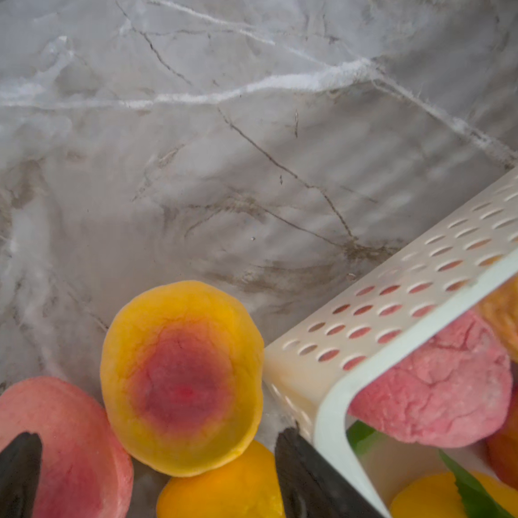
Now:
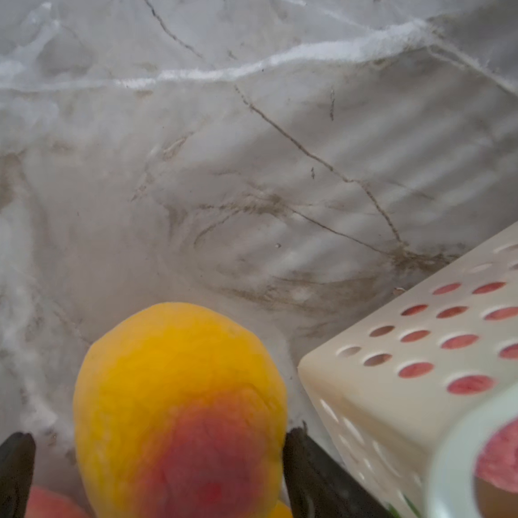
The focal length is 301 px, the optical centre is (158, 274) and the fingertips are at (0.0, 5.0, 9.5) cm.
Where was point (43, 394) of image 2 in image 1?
[57, 361]
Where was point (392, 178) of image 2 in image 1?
[345, 185]
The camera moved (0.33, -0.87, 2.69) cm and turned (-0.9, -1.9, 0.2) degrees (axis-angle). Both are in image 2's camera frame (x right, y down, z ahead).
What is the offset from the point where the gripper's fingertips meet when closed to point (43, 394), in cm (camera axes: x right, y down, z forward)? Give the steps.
Match in image 1: (57, 361)
Lens distortion: small
With the camera's turn undone = (57, 361) rotated by (0.9, 1.9, -0.2) degrees = (69, 355)
Parallax in y = 355 - 394 = -39 px
Pixels from centre = 355 - 274 = 81 px
Depth = (focal length × move down - pixels from centre × move ahead) / parallax = (301 × (-0.87) - 81 × 2.69) / (-39) = (-261.87 - 217.89) / (-39) = -479.76 / (-39) = 12.3 cm
Right of the camera ≈ -4.7 cm
Down from the camera ≈ 4.6 cm
From the fingertips = (right, down, depth) - fingertips = (-4.7, 4.6, 12.3) - (0.0, 5.0, 9.5) = (-4.7, -0.4, 2.8) cm
Between the fingers? no
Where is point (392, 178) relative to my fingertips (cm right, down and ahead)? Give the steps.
Match in image 1: (345, 185)
Lens distortion: small
With the camera's turn undone = (345, 185) rotated by (0.9, 1.9, -0.2) degrees = (360, 177)
Parallax in x = 360 - 392 = -32 px
Pixels from centre = 360 - 158 = 202 px
Depth = (focal length × move right - pixels from centre × move ahead) / parallax = (301 × 0.33 - 202 × 2.69) / (-32) = (99.33 - 543.38) / (-32) = -444.05 / (-32) = 13.9 cm
Right of the camera ≈ 10.8 cm
Down from the camera ≈ -4.2 cm
From the fingertips = (right, down, depth) - fingertips = (10.8, -4.2, 13.9) - (0.0, 5.0, 9.5) = (10.8, -9.2, 4.4) cm
Between the fingers? no
